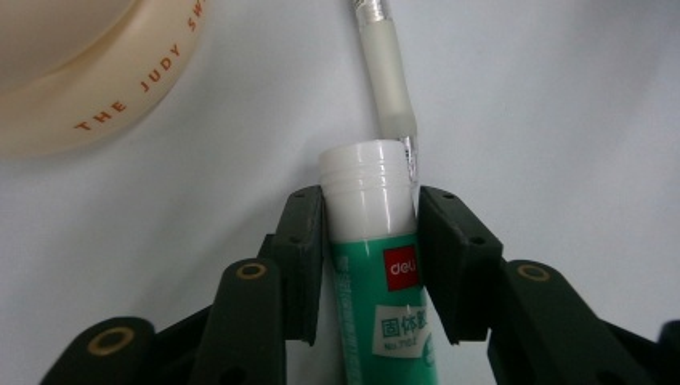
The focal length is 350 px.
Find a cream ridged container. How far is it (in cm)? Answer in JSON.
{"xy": [80, 101], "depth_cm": 7.9}
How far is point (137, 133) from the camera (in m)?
0.107
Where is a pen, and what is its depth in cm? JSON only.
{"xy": [380, 53], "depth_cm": 11.5}
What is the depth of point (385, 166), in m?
0.092
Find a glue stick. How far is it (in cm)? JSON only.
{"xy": [384, 315], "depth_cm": 8.8}
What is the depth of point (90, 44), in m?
0.068
